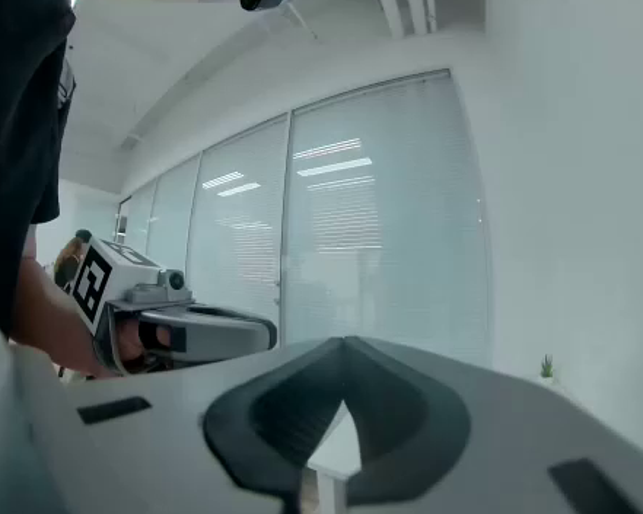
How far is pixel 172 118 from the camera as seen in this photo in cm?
209.3

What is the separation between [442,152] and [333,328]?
95.0 centimetres

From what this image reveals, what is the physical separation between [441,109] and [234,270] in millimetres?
1462

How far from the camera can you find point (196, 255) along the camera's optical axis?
1.624 m

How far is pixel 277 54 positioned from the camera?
126.0 cm

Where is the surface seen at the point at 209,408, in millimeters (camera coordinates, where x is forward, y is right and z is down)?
(58, -34, 47)

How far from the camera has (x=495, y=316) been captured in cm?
69.8

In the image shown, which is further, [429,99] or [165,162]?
[165,162]

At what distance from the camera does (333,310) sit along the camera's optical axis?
104.1cm

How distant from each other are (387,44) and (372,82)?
1.041 ft

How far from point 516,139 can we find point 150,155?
3677 millimetres

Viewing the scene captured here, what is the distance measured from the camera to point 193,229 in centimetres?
166.0

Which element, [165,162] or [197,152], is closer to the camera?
[197,152]

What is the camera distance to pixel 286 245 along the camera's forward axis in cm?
116.9

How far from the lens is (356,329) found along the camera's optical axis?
98.3cm

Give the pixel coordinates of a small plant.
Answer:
(547, 366)

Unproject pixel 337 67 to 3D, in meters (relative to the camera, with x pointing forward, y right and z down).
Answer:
(1.017, 0.076, -1.116)

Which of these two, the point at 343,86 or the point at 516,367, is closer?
the point at 516,367
